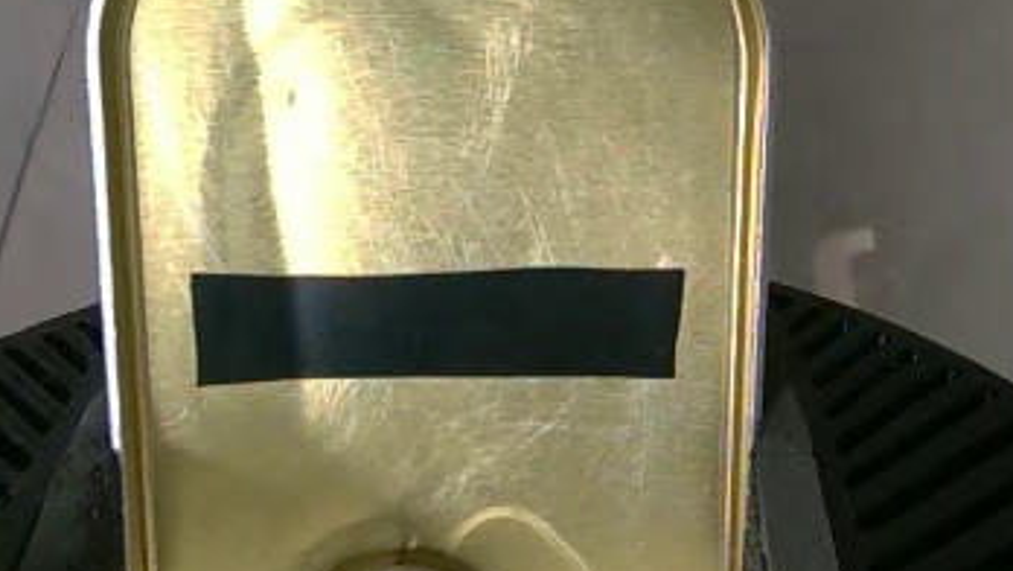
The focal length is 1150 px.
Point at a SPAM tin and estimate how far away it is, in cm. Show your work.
Location: (446, 182)
Edges: (109, 387), (758, 387)
Span in the image = 758 - 109 = 649 px
Physical span: about 5.2 cm
Distance = focal length * physical span / span in the image = 1150 * 5.2 / 649 = 9.2 cm
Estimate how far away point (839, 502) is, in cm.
8.4
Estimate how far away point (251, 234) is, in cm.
9.1
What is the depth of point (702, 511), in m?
0.097
